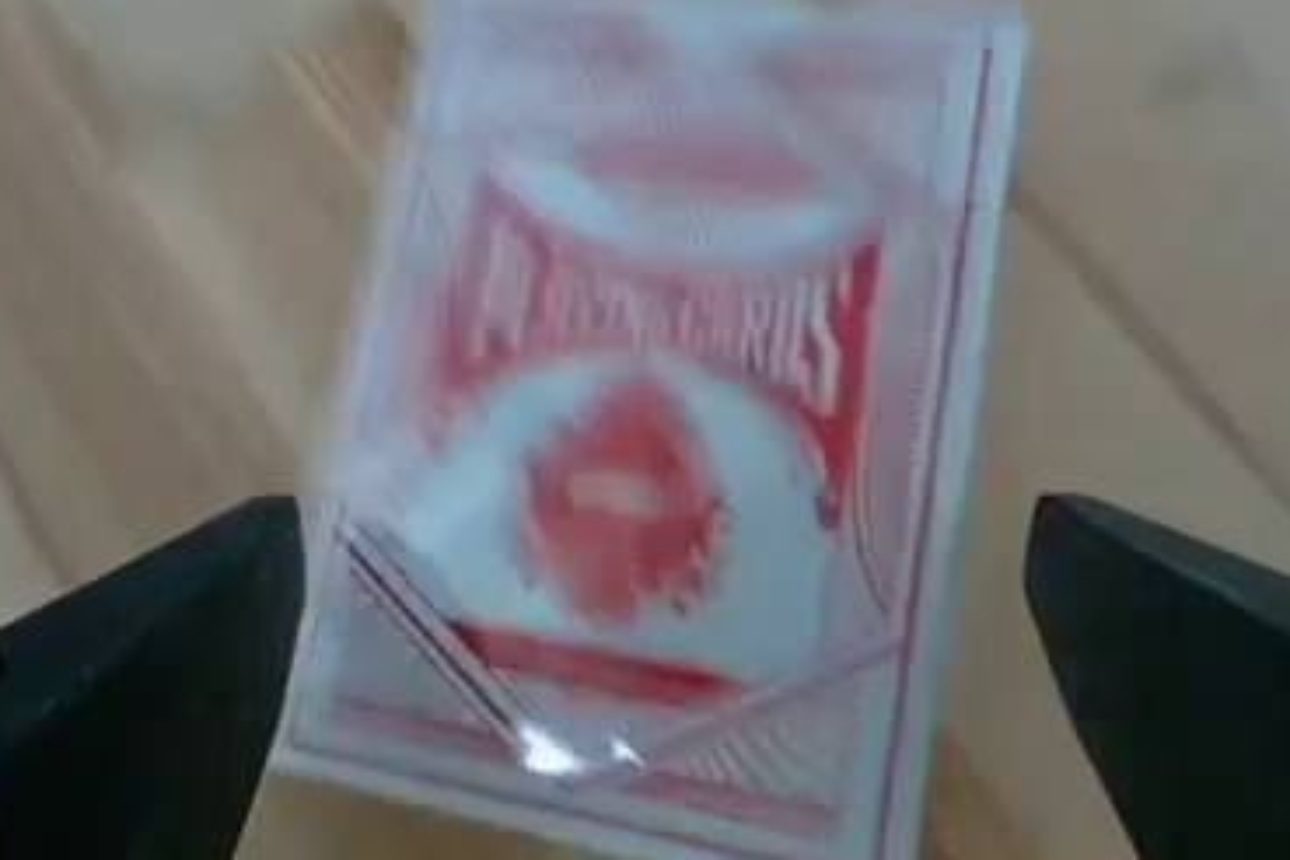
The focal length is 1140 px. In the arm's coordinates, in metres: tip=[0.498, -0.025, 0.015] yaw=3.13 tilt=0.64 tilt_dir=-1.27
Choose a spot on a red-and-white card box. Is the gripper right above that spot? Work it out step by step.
Red-and-white card box: at (638, 445)
Where the gripper would land: (695, 555)
Gap right in the image ≈ -0.005 m
Gap up in the image ≈ 0.012 m
Image right, in the arm's axes = (cos(yaw), sin(yaw)) = (cos(3.13), sin(3.13)) = (-1.000, 0.012)
Image up, in the arm's axes = (-sin(yaw), cos(yaw)) = (-0.012, -1.000)
Move = gap right * image right + gap up * image up = -0.005 * (-1.000, 0.012) + 0.012 * (-0.012, -1.000) = (0.005, -0.012) m
New position = tip + move = (0.498, -0.025) + (0.005, -0.012) = (0.503, -0.037) m
Length of the move = sqrt(0.005^2 + (-0.012)^2) = 0.013 m
Lined up (within 0.02 m)? 0.013 < 0.02, so yes
